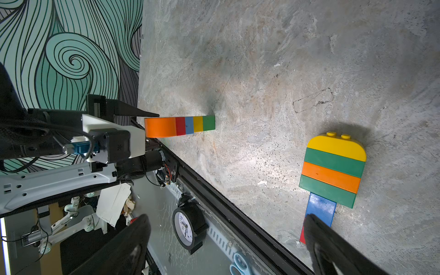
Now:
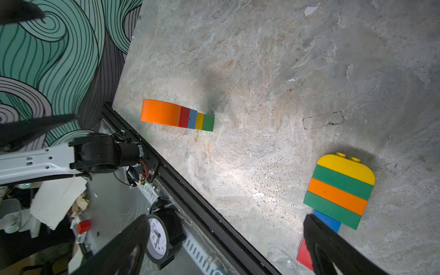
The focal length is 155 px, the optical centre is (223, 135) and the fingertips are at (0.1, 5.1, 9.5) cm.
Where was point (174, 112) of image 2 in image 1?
[170, 124]
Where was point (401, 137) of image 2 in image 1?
[398, 104]
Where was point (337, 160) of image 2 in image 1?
[326, 140]
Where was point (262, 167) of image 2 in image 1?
[262, 156]
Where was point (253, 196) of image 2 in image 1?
[258, 184]
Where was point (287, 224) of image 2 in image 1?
[292, 208]
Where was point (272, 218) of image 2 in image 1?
[277, 203]
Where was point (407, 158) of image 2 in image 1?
[406, 125]
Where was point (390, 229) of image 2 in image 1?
[395, 204]
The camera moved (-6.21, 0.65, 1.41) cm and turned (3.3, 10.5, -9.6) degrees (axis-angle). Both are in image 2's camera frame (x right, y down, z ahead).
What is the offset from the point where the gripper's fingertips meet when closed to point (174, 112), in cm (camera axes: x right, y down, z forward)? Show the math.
Match in image 1: (170, 124)
Lens distortion: small
Corrected for the turn = (170, 124) rotated by (-3.3, -10.5, 9.6) degrees = (138, 121)
Shift in x = 138 - 174 = -36 px
Pixels from centre = 138 - 223 = -85 px
Depth = (focal length · move right - pixels from centre · move ahead) / shift = (155 · (-6.21) - (-85) · 1.41) / (-36) = (-962.55 - (-119.85)) / (-36) = -842.7 / (-36) = 23.4 cm
Right of the camera ≈ -7.5 cm
Down from the camera ≈ -3.3 cm
Offset = (right, down, depth) - fingertips = (-7.5, -3.3, 23.4) - (0.1, 5.1, 9.5) = (-7.6, -8.4, 13.9) cm
Is that point where the fingertips would close? no
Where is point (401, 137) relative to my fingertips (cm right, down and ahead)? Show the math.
Match in image 1: (398, 104)
Lens distortion: small
Corrected for the turn = (398, 104) rotated by (-3.3, -10.5, 9.6) degrees = (345, 140)
Shift in x = 345 - 401 = -56 px
Pixels from centre = 345 - 223 = 122 px
Depth = (focal length · move right - pixels from centre · move ahead) / shift = (155 · (-6.21) - 122 · 1.41) / (-56) = (-962.55 - 172.02) / (-56) = -1134.57 / (-56) = 20.3 cm
Right of the camera = (x - centre x) · depth / focal length = (401 - 223) · 20.3 / 155 = 23.3 cm
Down from the camera = (y - centre y) · depth / focal length = (137 - 135) · 20.3 / 155 = 0.3 cm
Offset = (right, down, depth) - fingertips = (23.3, 0.3, 20.3) - (0.1, 5.1, 9.5) = (23.2, -4.8, 10.8) cm
Is that point where the fingertips would close? no
